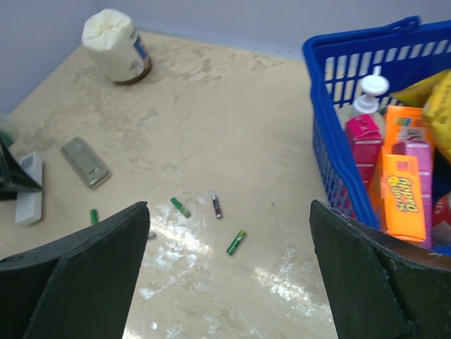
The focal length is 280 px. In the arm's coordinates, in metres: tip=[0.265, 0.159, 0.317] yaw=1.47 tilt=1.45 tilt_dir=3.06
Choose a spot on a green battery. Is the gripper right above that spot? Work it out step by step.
Green battery: pixel (242, 233)
Going straight down, the gripper lands at: (259, 298)
Gap right in the image ≈ -0.022 m
Gap up in the image ≈ 0.094 m
Image right, in the arm's axes = (cos(yaw), sin(yaw)) = (cos(1.47), sin(1.47)) = (0.101, 0.995)
Image up, in the arm's axes = (-sin(yaw), cos(yaw)) = (-0.995, 0.101)
Move = gap right × image right + gap up × image up = -0.022 × (0.101, 0.995) + 0.094 × (-0.995, 0.101) = (-0.096, -0.012) m
Goal = tip + move = (0.265, 0.159) + (-0.096, -0.012) = (0.169, 0.147) m
Length of the move = √((-0.096)² + (-0.012)²) = 0.097 m
Lined up (within 0.02 m)? 0.097 ≥ 0.02, so no
